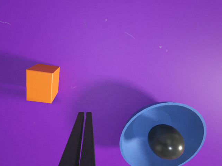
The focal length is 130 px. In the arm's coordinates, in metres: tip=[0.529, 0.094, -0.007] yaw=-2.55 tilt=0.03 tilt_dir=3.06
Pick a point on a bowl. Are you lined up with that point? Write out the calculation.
Bowl: pixel (153, 116)
Spot straight below the gripper: (85, 105)
Gap right in the image ≈ 0.097 m
Gap up in the image ≈ -0.017 m
Image right, in the arm's axes = (cos(yaw), sin(yaw)) = (cos(-2.55), sin(-2.55)) = (-0.830, -0.558)
Image up, in the arm's axes = (-sin(yaw), cos(yaw)) = (0.558, -0.830)
Move = gap right × image right + gap up × image up = 0.097 × (-0.830, -0.558) + (-0.017) × (0.558, -0.830) = (-0.090, -0.040) m
New position = tip + move = (0.529, 0.094) + (-0.090, -0.040) = (0.439, 0.054) m
Distance to move = √((-0.090)² + (-0.040)²) = 0.098 m
Lined up (within 0.02 m)? 0.098 ≥ 0.02, so no
